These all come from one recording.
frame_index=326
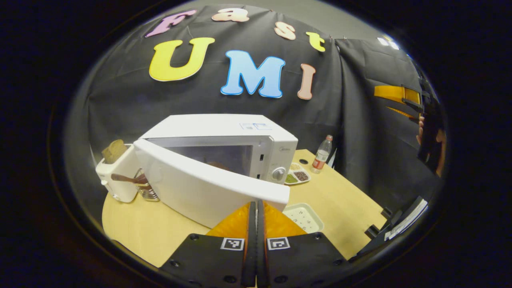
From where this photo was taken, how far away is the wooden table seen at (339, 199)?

0.447m

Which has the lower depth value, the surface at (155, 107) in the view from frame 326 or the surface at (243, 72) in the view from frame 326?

The surface at (155, 107) in the view from frame 326

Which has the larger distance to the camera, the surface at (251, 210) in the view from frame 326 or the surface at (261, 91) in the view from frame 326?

The surface at (261, 91) in the view from frame 326

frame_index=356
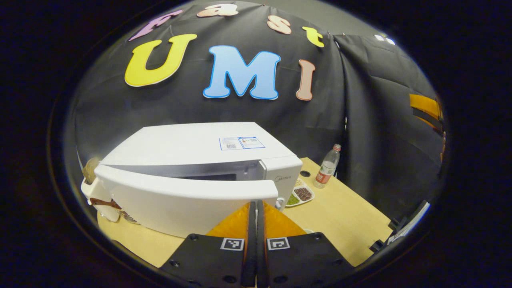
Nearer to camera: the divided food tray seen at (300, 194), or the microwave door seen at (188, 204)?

The microwave door

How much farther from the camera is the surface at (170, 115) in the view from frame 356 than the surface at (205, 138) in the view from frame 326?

0.164m

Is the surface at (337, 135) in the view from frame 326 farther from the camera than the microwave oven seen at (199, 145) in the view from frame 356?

Yes

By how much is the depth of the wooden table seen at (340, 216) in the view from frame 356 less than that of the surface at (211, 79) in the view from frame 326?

0.210m

